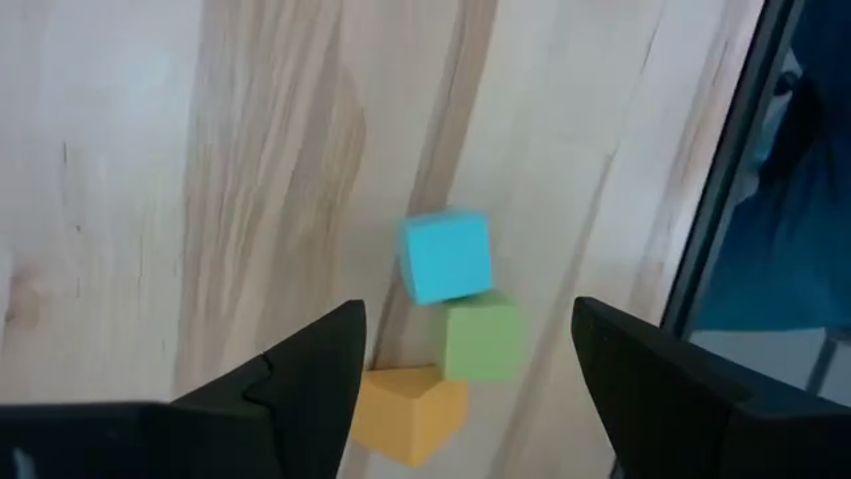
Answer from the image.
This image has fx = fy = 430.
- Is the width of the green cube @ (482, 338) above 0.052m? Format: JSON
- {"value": false}
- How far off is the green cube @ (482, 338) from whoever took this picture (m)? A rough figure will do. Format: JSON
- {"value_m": 0.16}
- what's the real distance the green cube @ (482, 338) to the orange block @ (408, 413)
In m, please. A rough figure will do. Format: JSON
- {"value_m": 0.04}
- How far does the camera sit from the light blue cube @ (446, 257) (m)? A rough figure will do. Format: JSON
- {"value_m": 0.15}
